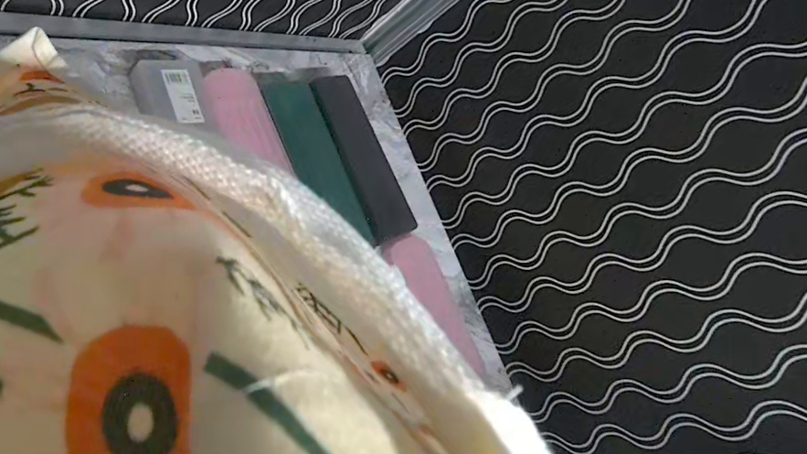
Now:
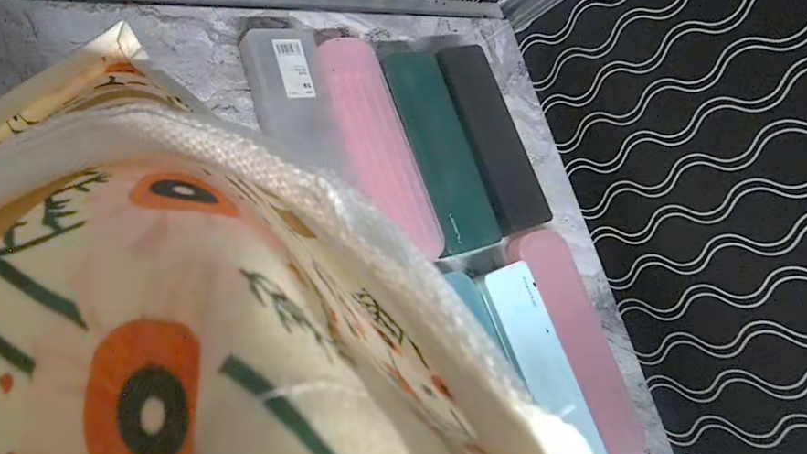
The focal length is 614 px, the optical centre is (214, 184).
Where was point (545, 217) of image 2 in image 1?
[411, 226]
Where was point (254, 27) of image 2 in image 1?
[143, 59]
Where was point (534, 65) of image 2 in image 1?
[393, 94]
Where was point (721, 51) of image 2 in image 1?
[539, 77]
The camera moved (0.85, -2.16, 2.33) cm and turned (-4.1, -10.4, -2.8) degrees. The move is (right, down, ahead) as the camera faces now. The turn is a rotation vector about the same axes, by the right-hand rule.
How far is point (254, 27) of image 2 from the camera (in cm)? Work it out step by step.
In image 1: (143, 59)
Lens distortion: small, but non-square pixels can throw off triangulation
Depth by eye ≈ 59.2 cm
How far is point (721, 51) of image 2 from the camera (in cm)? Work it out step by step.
In image 1: (539, 77)
Lens distortion: small, but non-square pixels can throw off triangulation
Depth by eye ≈ 63.0 cm
